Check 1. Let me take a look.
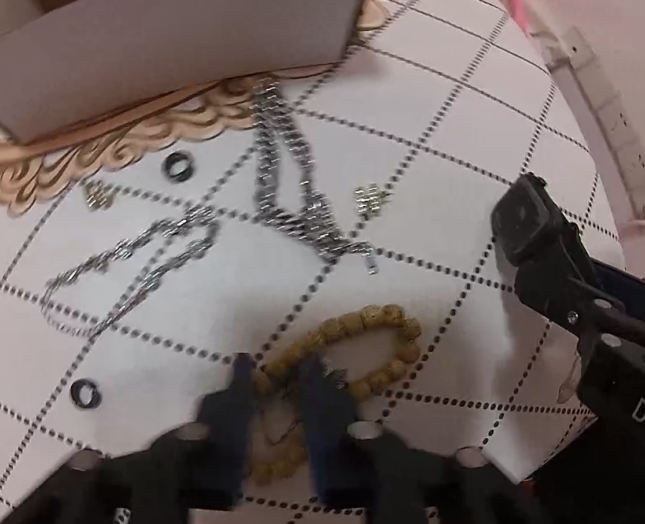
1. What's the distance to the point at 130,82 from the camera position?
13 centimeters
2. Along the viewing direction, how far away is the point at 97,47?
10 centimeters
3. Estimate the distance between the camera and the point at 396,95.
17 centimeters
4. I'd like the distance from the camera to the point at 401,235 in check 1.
15 centimeters
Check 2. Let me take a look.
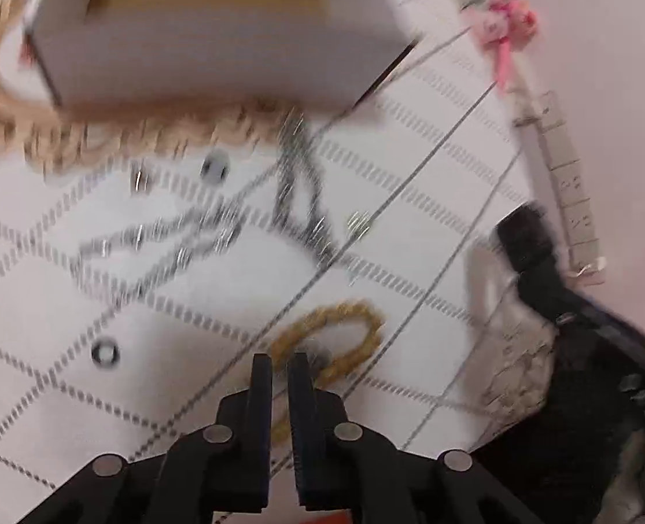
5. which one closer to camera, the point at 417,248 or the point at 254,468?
the point at 254,468
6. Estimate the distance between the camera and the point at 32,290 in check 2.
13 centimeters
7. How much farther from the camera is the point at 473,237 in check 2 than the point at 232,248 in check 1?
10 centimeters
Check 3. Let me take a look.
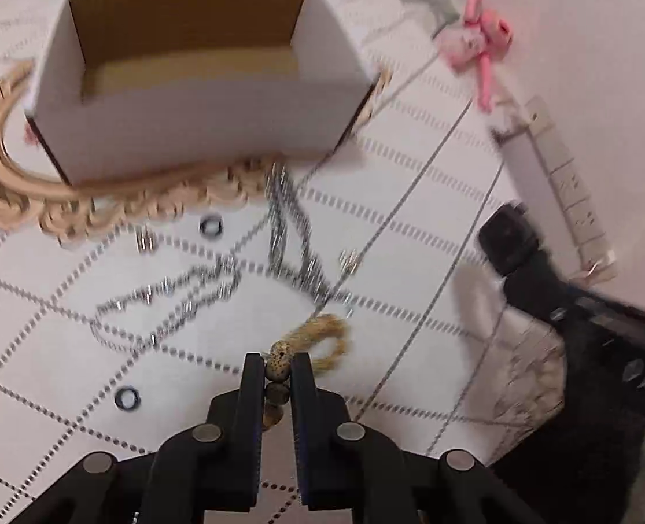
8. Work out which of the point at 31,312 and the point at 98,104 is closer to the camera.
the point at 98,104
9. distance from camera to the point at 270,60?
24 centimeters
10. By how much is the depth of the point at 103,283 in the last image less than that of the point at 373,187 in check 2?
4 centimeters
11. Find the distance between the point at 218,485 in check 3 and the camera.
6 centimeters
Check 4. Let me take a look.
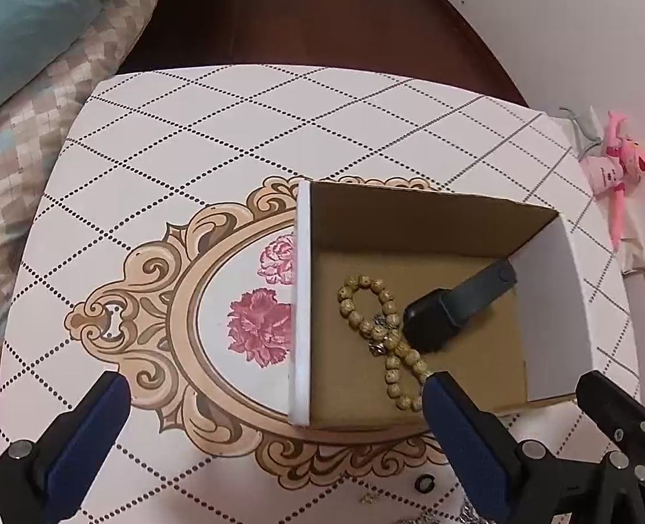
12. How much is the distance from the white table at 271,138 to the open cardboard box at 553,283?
24 centimeters
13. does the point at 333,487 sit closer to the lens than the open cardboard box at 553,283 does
yes
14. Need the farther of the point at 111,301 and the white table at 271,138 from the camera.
the white table at 271,138
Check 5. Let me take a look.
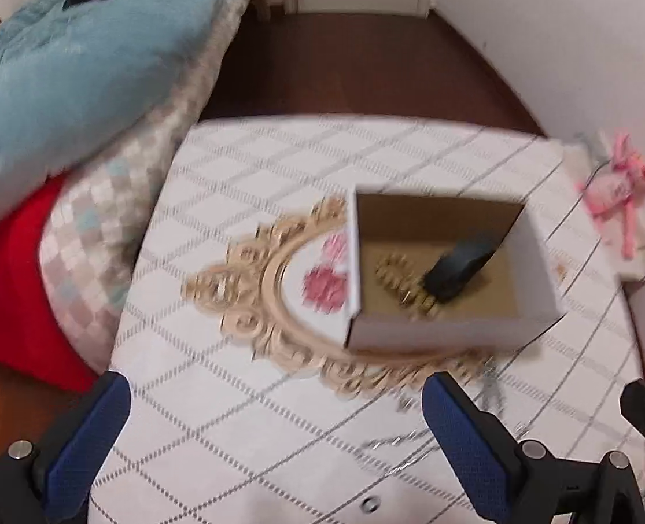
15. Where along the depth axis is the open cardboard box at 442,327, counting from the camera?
25 centimeters
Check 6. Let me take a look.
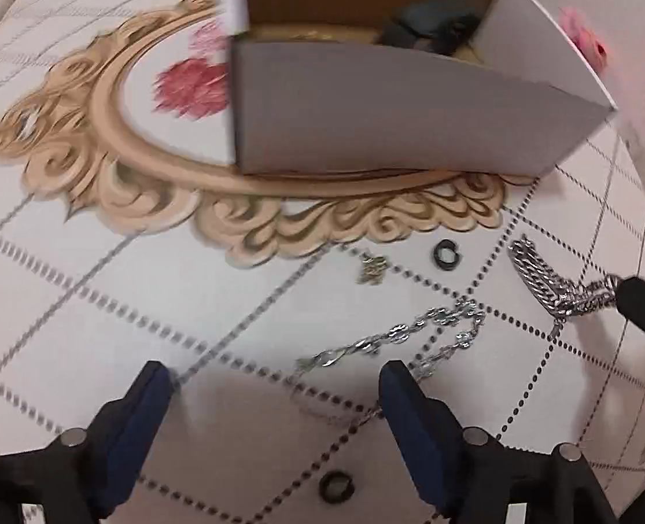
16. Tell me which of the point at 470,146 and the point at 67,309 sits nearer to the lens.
the point at 67,309
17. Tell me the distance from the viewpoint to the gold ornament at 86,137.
14 centimeters
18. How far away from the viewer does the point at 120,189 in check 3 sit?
18 centimeters
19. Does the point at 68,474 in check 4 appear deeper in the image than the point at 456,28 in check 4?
no
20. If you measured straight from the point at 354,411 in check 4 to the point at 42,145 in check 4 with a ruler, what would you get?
37 centimeters
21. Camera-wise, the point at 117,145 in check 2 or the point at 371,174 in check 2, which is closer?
the point at 117,145 in check 2
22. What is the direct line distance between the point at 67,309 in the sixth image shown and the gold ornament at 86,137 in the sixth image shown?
9 centimeters
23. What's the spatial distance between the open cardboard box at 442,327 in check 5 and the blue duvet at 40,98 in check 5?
49 centimeters
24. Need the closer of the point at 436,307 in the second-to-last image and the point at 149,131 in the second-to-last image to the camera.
the point at 436,307 in the second-to-last image
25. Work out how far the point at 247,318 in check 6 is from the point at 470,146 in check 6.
12 centimeters
